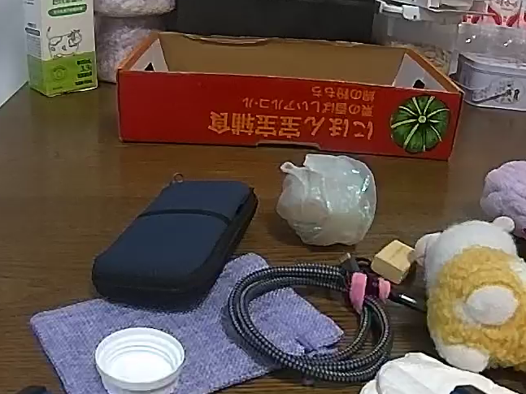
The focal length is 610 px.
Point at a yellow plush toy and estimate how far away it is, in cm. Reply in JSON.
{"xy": [496, 310], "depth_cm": 27.2}
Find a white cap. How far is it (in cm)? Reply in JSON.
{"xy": [139, 361], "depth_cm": 27.1}
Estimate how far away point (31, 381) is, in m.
0.28
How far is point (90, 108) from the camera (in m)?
0.67
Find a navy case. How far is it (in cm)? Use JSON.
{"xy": [171, 255], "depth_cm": 33.5}
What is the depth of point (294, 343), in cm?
30.8
